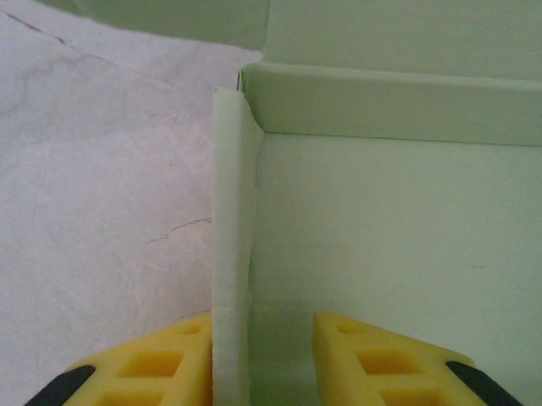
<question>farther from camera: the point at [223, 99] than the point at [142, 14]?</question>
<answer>nope</answer>
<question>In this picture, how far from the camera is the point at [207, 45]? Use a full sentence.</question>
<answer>Measured from the camera, the point at [207, 45] is 10.0 cm away.</answer>
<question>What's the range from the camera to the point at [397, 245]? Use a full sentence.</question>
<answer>The estimated depth of the point at [397, 245] from the camera is 10.6 cm.</answer>
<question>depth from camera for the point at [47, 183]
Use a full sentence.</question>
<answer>In this image, the depth of the point at [47, 183] is roughly 9.8 cm.</answer>
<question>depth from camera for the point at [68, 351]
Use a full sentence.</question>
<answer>The point at [68, 351] lies at roughly 10.0 cm from the camera.</answer>
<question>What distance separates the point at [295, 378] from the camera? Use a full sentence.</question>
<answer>The camera's distance to the point at [295, 378] comes out to 10.5 cm.</answer>
